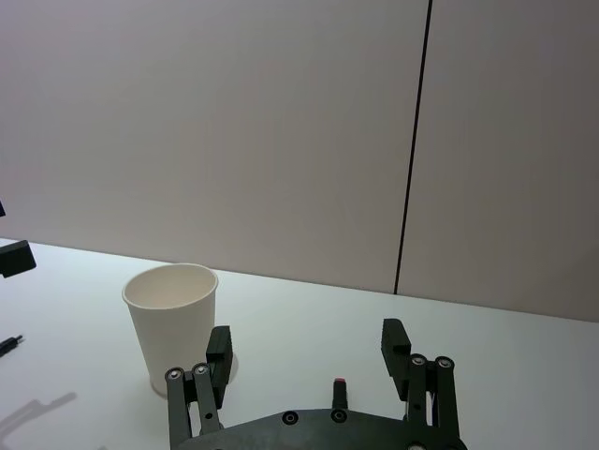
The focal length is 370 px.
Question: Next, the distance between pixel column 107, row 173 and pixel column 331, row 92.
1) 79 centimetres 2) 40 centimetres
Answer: 2)

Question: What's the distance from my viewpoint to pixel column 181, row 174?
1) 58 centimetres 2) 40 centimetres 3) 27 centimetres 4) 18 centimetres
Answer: 1)

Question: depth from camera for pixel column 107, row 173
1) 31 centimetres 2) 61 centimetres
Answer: 2)

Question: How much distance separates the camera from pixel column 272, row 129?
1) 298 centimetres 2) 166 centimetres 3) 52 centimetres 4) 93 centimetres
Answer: 3)

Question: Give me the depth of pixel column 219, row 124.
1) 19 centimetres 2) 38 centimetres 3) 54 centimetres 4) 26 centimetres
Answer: 3)

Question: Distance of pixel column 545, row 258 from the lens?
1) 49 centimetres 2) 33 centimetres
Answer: 1)

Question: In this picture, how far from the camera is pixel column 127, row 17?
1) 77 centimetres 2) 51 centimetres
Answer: 2)

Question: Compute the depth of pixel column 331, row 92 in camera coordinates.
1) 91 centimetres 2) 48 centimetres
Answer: 2)

